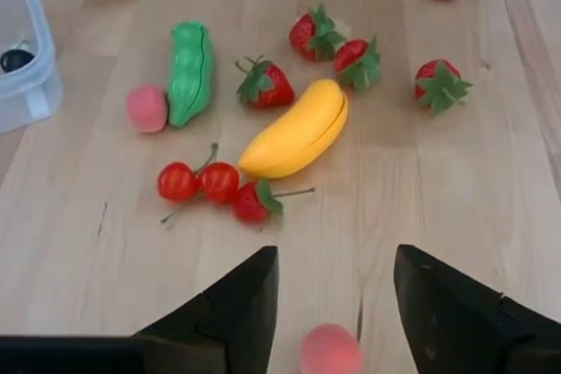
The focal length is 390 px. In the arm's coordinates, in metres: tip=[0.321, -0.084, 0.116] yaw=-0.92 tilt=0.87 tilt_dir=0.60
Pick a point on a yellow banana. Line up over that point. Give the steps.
Yellow banana: at (293, 141)
Where the gripper would land: (300, 339)
Gap right in the image ≈ -0.006 m
Gap up in the image ≈ 0.111 m
Image right, in the arm's axes = (cos(yaw), sin(yaw)) = (cos(-0.92), sin(-0.92)) = (0.606, -0.796)
Image up, in the arm's axes = (-sin(yaw), cos(yaw)) = (0.796, 0.606)
Move = gap right * image right + gap up * image up = -0.006 * (0.606, -0.796) + 0.111 * (0.796, 0.606) = (0.085, 0.072) m
New position = tip + move = (0.321, -0.084) + (0.085, 0.072) = (0.406, -0.012) m
Length of the move = sqrt(0.085^2 + 0.072^2) = 0.111 m
Lined up to begin with (within 0.02 m)? 0.111 >= 0.02, so no
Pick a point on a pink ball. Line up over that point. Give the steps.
Pink ball: at (330, 355)
Where the gripper would land: (300, 339)
Gap right in the image ≈ 0.014 m
Gap up in the image ≈ -0.011 m
Image right, in the arm's axes = (cos(yaw), sin(yaw)) = (cos(-0.92), sin(-0.92)) = (0.606, -0.796)
Image up, in the arm's axes = (-sin(yaw), cos(yaw)) = (0.796, 0.606)
Move = gap right * image right + gap up * image up = 0.014 * (0.606, -0.796) + (-0.011) * (0.796, 0.606) = (0.000, -0.018) m
New position = tip + move = (0.321, -0.084) + (0.000, -0.018) = (0.321, -0.102) m
Length of the move = sqrt(0.000^2 + (-0.018)^2) = 0.018 m
Lined up to begin with (within 0.02 m)? 0.018 < 0.02, so yes
